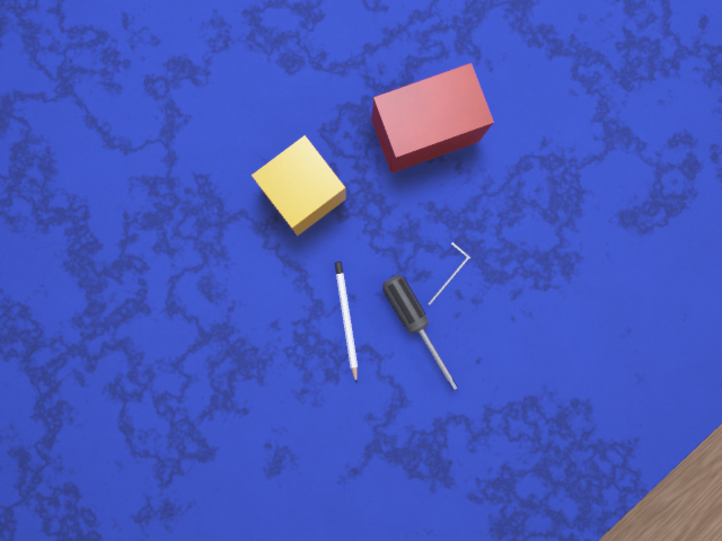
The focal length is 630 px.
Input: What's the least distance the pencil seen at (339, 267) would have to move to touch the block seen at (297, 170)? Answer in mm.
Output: About 43 millimeters
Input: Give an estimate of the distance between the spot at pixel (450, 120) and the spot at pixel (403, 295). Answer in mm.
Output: About 165 millimeters
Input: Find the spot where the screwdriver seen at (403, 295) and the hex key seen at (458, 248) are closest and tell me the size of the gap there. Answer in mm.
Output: About 10 millimeters
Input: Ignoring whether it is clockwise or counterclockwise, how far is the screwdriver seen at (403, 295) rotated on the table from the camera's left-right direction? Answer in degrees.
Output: About 60 deg
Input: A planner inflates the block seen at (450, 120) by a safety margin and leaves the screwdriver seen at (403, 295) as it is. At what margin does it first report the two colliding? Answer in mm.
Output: About 100 millimeters
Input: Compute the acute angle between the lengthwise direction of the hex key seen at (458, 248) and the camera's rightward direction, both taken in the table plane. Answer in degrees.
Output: About 50 deg
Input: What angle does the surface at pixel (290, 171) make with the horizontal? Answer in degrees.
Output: About 0 deg
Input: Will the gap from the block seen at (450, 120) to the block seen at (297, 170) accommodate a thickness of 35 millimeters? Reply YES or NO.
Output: YES
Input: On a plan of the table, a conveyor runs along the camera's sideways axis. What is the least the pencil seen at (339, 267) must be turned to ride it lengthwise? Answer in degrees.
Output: About 81 deg
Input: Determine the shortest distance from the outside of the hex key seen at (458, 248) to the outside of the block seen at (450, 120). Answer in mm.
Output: About 85 millimeters
